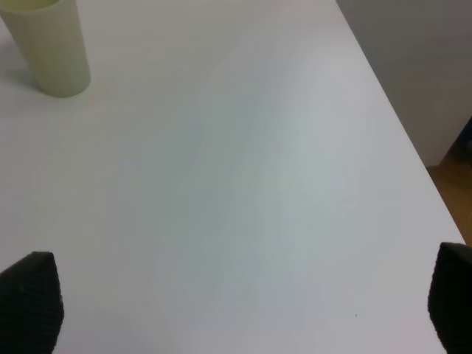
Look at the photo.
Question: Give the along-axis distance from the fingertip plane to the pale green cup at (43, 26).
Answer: 33.3 cm.

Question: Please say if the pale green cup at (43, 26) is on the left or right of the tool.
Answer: Left.

